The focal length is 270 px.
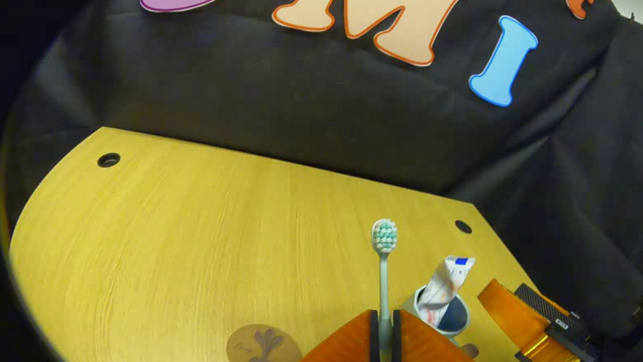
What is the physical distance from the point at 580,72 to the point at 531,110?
0.307 m

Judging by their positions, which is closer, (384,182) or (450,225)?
(450,225)

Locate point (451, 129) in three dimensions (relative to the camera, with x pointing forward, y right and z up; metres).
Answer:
(0.619, 0.331, 0.162)

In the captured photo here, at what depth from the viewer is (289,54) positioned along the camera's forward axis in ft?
1.549

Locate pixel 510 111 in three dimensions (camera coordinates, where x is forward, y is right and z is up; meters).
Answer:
(0.590, 0.521, 0.247)

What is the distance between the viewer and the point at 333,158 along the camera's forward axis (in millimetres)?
643

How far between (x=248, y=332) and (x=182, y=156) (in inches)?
16.48

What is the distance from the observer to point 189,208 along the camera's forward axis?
0.392 metres

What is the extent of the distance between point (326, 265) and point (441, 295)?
7.30 inches

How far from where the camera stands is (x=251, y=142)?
590 mm

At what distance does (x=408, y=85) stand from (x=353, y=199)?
32.0cm

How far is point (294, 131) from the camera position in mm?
588

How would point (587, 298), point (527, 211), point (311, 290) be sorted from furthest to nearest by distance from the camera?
point (527, 211) > point (587, 298) > point (311, 290)

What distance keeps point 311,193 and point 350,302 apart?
281 millimetres

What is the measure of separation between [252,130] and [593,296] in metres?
1.089

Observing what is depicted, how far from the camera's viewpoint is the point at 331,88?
0.531 meters

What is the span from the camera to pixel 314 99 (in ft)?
1.783

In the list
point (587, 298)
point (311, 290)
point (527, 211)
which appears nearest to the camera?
point (311, 290)

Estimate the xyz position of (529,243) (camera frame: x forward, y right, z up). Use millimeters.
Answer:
(696, 726, -244)

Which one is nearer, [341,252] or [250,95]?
[341,252]

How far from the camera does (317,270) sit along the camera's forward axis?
0.361 meters

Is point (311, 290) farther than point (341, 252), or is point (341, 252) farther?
point (341, 252)

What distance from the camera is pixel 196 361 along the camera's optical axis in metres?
0.188
